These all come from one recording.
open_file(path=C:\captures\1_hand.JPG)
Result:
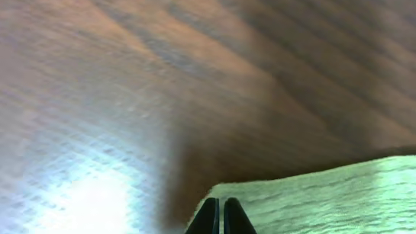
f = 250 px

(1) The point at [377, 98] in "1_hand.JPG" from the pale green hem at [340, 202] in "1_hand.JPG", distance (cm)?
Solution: ~5.5 cm.
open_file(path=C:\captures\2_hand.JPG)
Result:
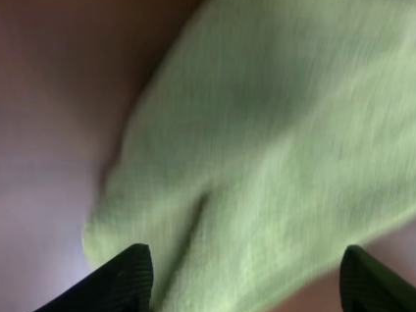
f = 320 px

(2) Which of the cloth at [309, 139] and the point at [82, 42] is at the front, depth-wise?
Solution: The point at [82, 42].
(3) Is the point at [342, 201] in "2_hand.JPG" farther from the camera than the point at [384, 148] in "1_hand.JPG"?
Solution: Yes.
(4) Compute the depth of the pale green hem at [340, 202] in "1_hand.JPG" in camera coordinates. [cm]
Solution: ~11.1 cm.
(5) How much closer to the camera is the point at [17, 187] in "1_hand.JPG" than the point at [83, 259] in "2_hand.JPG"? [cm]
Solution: 7.1 cm.
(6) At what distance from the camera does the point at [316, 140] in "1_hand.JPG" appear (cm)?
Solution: ~11.6 cm.
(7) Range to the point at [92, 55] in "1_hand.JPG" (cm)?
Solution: ~11.1 cm.
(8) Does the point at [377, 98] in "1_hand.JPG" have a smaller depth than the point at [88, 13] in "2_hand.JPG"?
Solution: Yes.
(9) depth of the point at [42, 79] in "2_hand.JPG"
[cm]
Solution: ~15.6 cm.
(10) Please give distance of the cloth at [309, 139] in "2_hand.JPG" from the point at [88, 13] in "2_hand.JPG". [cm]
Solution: ~14.0 cm.
